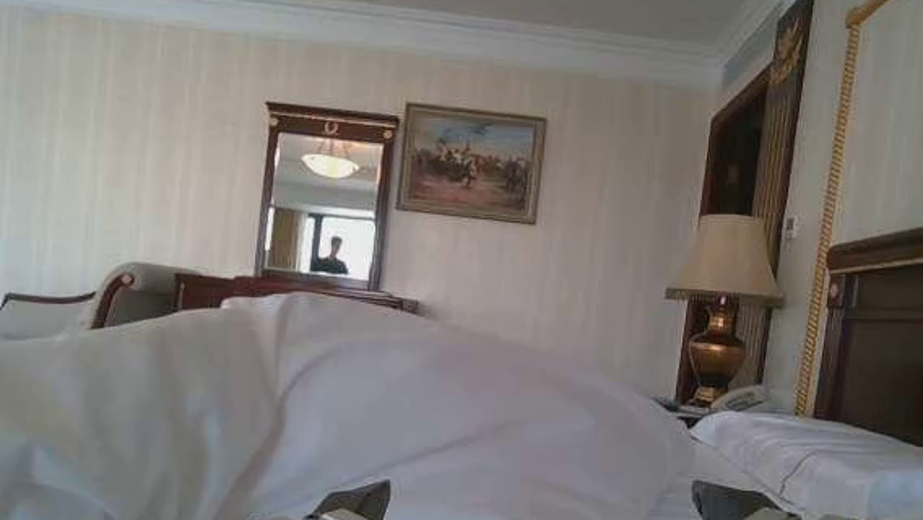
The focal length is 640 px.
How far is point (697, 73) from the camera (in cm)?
358.7
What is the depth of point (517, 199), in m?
3.62
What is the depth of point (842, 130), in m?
2.07
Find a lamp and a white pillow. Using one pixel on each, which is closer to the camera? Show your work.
Lamp: at (727, 260), depth ≈ 226.2 cm
White pillow: at (818, 465), depth ≈ 118.3 cm
Comparison: 118.3 < 226.2
Closer to the camera: white pillow
